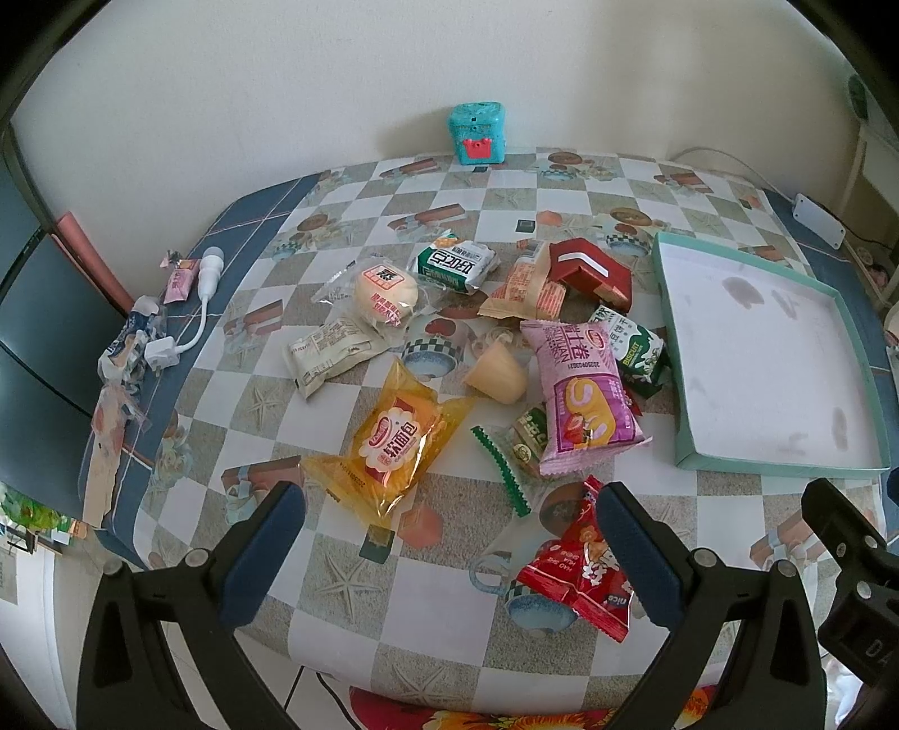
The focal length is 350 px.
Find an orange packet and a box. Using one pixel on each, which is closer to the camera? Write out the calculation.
Orange packet: pixel (407, 429), depth ~ 20.7 cm
Box: pixel (476, 125), depth ~ 37.9 cm
Compare the depths: 20.7 < 37.9
Closer to the camera: orange packet
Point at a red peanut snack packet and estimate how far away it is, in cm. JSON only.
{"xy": [576, 571], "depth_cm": 14.8}
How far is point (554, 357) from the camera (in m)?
0.20
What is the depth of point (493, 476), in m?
0.23
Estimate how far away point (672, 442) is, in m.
0.21
